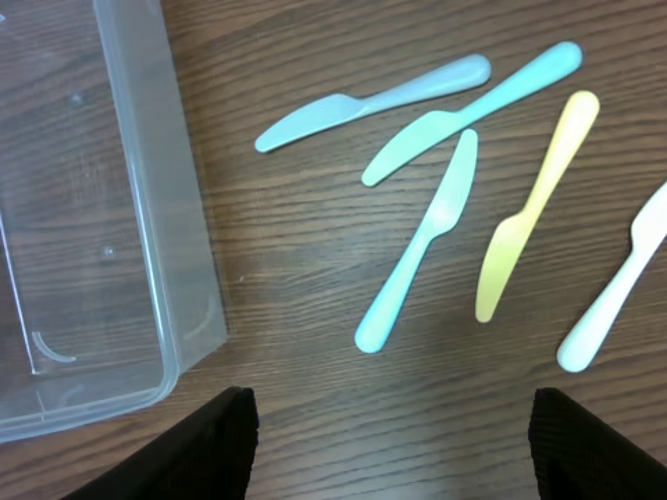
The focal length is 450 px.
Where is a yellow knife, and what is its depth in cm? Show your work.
Location: (581, 109)
Endpoints: (475, 308), (588, 92)
Size in pixels = sqrt((588 - 475)^2 + (308 - 92)^2) = 244 px
Real size: about 16.7 cm
Depth = focal length * real size / size in pixels = 450 * 16.7 / 244 = 30.8 cm
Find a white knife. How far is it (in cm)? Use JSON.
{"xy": [664, 206], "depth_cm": 30.6}
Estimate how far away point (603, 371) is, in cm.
31.4
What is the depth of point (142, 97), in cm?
26.1
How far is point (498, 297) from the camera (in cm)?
31.7
